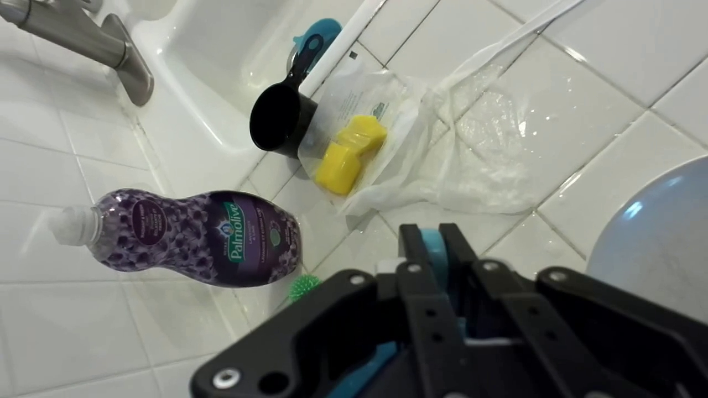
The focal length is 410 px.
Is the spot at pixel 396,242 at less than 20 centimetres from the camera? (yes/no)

No.

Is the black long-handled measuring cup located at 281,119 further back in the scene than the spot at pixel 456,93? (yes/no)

Yes.

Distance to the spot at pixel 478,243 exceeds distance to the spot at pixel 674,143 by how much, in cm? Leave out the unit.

6.7

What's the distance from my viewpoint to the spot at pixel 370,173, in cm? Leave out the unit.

41.7

